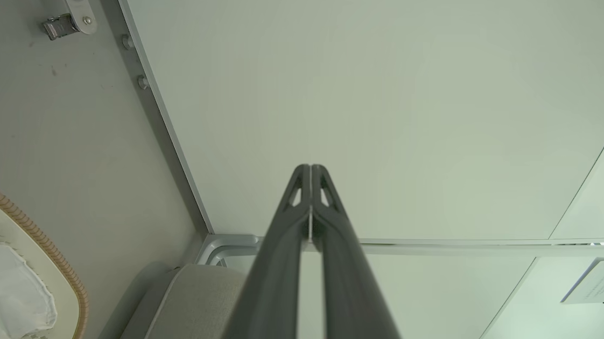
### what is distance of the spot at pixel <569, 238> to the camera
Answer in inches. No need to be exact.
around 29 in

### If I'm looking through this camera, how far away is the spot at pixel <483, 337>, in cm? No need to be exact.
around 110 cm

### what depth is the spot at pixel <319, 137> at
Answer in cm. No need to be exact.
around 67 cm

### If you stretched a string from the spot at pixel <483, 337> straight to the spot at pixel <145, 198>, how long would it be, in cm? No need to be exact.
around 140 cm

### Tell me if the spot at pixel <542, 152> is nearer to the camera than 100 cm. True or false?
true

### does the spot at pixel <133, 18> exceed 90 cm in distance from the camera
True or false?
false

